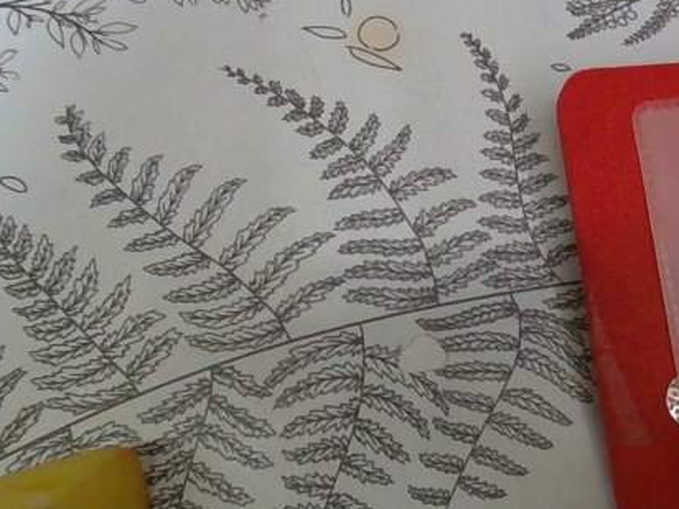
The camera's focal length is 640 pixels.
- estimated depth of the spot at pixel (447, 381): 4.0 in
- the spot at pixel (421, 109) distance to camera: 4.4 in
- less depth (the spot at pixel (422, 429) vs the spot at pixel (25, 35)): the spot at pixel (422, 429)
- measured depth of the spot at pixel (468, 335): 4.0 in
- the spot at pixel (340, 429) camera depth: 4.0 in
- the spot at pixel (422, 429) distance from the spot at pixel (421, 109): 2.1 in
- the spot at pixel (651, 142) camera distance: 3.9 in
